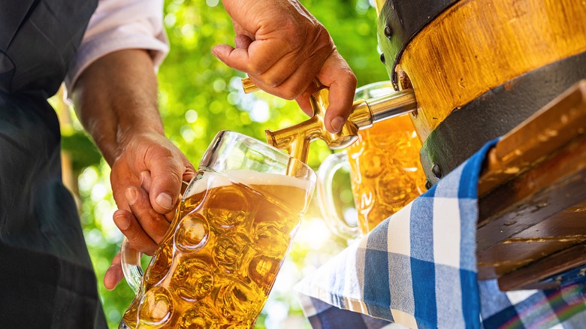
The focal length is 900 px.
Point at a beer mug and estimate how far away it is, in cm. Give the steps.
Pixel: (374, 170)
Edges: (345, 237), (392, 87)
Size in the image = √((392 - 345)² + (237 - 87)²) = 157 px
Physical size ≈ 17.0 cm
Depth = focal length × physical size / size in the image = 900 × 17.0 / 157 = 97.5 cm
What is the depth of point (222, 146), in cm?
75.5
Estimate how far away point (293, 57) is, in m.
0.769
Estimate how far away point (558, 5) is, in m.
0.637
